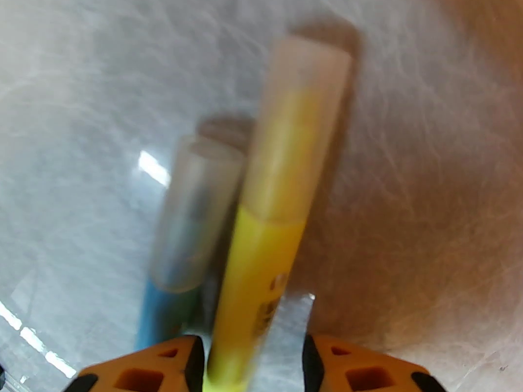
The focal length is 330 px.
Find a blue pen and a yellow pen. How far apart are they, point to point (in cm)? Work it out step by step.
Blue pen: at (208, 167), depth ≈ 7.4 cm
Yellow pen: at (308, 76), depth ≈ 6.1 cm
Gap in the image plane ≈ 2.7 cm
Depth gap = 7.4 − 6.1 = 1.3 cm
Distance = √(gap in the image plane² + depth gap²) = √(2.7² + 1.3²) = 3.0 cm
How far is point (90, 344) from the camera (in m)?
0.116
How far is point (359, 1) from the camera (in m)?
0.060
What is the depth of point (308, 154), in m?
0.064
